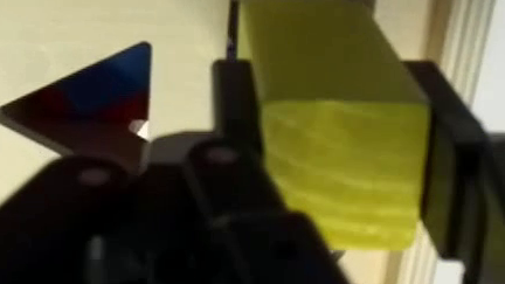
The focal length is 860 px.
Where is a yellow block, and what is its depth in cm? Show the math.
Pixel: (346, 113)
Endpoints: (264, 138), (424, 100)
Size in the image = sqrt((424 - 264)^2 + (138 - 100)^2) = 164 px
Actual size: about 2.9 cm
Depth = focal length * actual size / size in the image = 860 * 2.9 / 164 = 15.2 cm
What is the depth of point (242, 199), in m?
0.115
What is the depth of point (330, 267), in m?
0.094
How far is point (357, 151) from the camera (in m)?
0.143
